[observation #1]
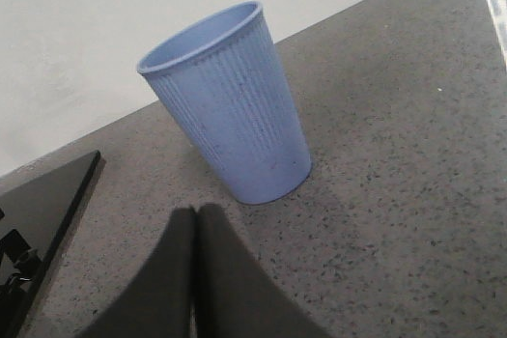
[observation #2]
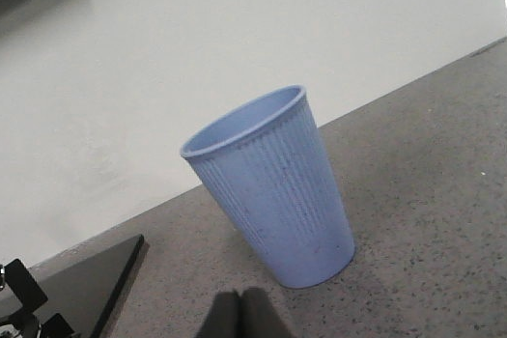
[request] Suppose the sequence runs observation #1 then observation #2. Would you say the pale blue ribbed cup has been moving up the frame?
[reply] No.
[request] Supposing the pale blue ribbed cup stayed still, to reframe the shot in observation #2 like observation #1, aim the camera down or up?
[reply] Down.
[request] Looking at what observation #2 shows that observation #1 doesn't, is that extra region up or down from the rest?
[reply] Up.
